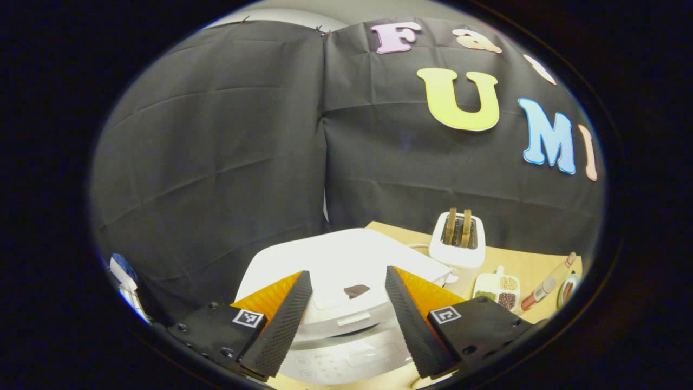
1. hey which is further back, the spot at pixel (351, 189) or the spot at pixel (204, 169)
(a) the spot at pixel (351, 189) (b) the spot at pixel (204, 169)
a
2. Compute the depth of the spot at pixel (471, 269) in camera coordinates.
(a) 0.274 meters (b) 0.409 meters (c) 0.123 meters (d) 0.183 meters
a
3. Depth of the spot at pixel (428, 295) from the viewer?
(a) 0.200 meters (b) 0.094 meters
b
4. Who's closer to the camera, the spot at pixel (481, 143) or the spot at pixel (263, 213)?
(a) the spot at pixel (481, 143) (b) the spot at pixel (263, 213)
a
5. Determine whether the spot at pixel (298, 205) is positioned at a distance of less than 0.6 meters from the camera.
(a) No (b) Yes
a
